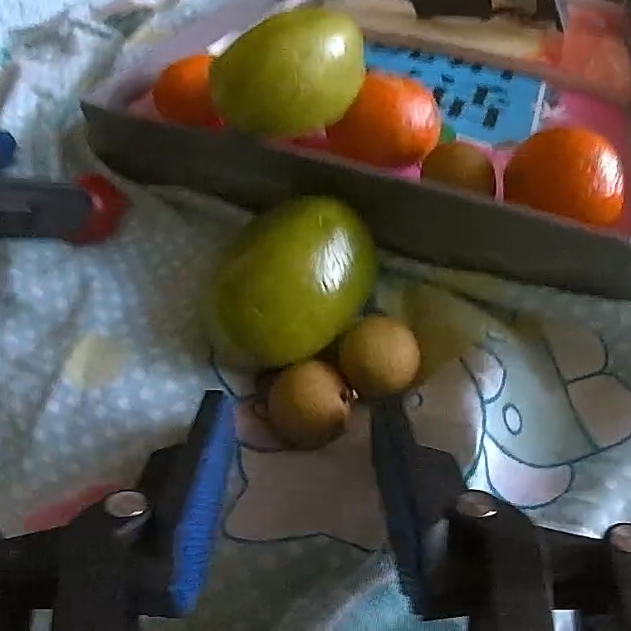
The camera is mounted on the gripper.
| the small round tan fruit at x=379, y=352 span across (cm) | 2.2 |
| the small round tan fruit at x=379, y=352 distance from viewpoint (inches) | 5.3 |
